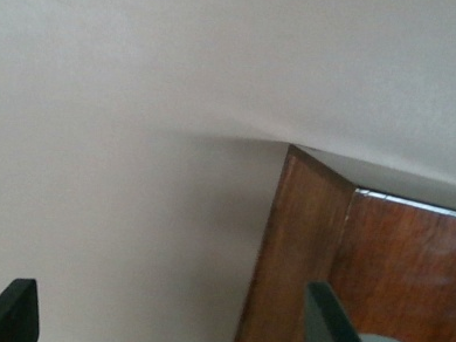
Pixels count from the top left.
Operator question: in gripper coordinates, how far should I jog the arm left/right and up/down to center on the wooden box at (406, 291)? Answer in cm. right by 17.5 centimeters / down by 8.0 centimeters
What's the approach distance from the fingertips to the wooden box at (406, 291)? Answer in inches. 7.4 inches
